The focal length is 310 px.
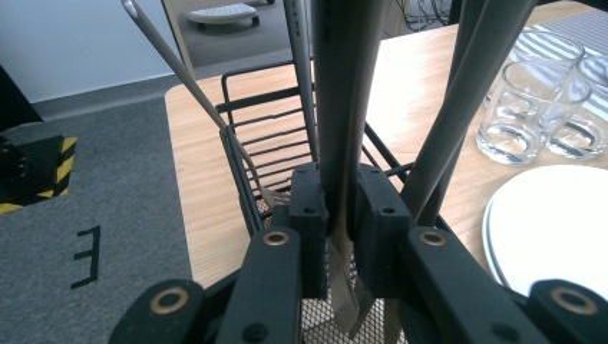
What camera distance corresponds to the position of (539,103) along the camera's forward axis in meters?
0.27

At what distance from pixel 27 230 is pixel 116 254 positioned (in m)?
0.34

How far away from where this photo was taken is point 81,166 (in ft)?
3.84

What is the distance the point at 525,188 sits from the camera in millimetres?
286

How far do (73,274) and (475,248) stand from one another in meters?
1.06

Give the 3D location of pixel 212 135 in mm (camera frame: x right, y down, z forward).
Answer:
(-109, -43, 373)

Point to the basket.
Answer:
[244,154]

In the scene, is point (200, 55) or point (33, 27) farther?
point (200, 55)

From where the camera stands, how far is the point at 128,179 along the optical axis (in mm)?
1123

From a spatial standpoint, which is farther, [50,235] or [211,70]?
[211,70]

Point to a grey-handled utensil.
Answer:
[346,106]

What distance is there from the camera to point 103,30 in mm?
1232

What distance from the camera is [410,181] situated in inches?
4.45

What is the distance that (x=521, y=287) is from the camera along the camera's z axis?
227mm

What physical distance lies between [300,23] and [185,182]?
0.21 m

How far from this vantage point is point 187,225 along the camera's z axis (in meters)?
0.29

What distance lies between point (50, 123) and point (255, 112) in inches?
55.47

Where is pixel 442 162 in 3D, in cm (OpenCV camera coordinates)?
(5.3, -0.3, 11.8)

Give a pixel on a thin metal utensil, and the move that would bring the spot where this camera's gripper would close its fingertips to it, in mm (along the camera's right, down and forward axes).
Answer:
[188, 79], offset (-63, -48, 27)

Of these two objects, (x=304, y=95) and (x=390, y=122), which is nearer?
(x=304, y=95)
